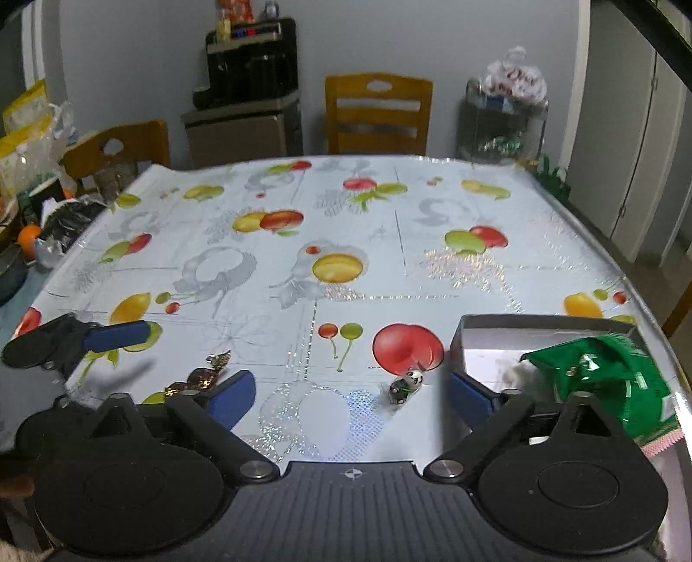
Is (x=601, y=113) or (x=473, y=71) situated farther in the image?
(x=601, y=113)

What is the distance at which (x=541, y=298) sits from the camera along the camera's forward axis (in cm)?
30.2

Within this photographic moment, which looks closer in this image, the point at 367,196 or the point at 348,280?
the point at 348,280

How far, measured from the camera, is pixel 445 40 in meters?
0.993

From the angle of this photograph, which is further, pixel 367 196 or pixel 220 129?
pixel 220 129

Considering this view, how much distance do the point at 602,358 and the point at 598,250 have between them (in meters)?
0.238

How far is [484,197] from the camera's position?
477 millimetres

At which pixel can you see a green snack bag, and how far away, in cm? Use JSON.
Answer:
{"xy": [606, 376], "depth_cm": 15.3}

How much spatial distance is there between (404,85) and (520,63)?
49.0 cm

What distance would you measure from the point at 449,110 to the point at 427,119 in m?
0.216

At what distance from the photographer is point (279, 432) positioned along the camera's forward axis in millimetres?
208

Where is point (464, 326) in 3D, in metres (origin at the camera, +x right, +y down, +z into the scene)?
(0.085, 0.024, 0.236)

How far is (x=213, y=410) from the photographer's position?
0.088 metres

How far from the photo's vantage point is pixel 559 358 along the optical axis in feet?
0.622

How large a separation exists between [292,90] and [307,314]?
1224 mm

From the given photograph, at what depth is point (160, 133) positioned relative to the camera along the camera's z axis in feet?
1.871

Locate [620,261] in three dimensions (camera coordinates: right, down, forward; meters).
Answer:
(1.837, -0.230, 1.635)

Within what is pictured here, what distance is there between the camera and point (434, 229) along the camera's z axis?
0.401 m

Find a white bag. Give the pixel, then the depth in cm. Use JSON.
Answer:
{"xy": [515, 78], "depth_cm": 90.0}
